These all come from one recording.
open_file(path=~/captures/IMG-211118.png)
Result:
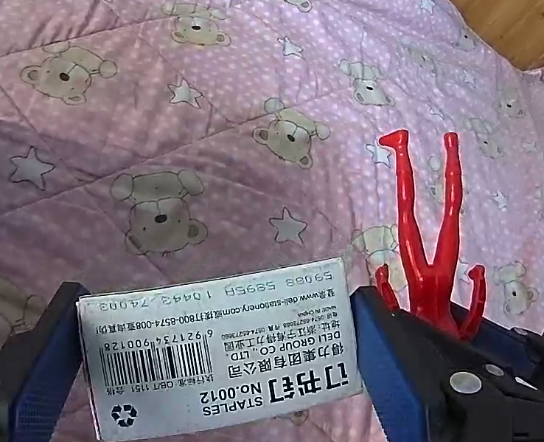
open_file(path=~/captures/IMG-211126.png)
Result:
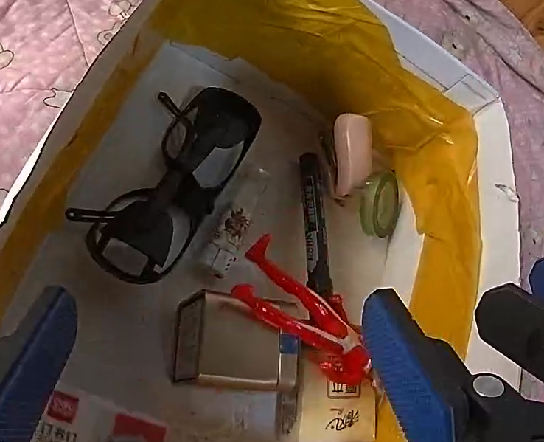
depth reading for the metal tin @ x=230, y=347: 8.1 inches
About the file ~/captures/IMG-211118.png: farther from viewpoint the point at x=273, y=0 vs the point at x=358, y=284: the point at x=273, y=0
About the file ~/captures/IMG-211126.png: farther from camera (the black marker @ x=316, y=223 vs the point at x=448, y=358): the black marker @ x=316, y=223
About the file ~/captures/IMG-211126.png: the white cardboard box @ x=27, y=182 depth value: 4.8 inches
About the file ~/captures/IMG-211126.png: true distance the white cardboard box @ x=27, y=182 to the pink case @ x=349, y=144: 9.2 inches
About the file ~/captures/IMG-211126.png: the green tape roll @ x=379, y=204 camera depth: 12.5 inches
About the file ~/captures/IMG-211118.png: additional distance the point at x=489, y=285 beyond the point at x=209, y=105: 2.5 inches
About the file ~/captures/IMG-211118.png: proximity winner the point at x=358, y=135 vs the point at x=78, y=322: the point at x=78, y=322
